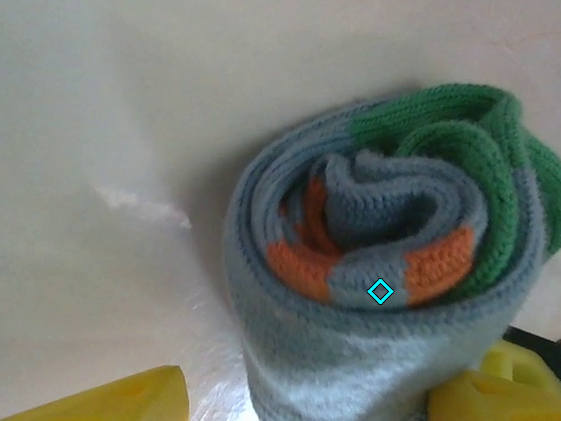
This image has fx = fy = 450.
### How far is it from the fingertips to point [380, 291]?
Straight-line range from the fingertips to point [380, 291]: 37 millimetres.

